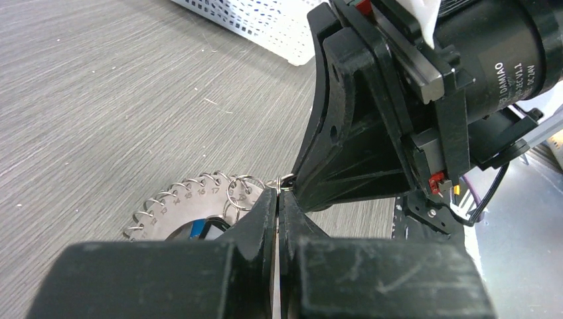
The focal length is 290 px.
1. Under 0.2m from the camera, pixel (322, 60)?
Yes
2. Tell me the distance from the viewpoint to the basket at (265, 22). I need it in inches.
16.7in
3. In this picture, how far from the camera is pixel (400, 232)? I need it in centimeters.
34.0cm
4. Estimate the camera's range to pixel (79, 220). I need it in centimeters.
21.4cm
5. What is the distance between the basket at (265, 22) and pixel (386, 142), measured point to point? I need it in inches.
13.7in
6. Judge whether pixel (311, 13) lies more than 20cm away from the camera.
No
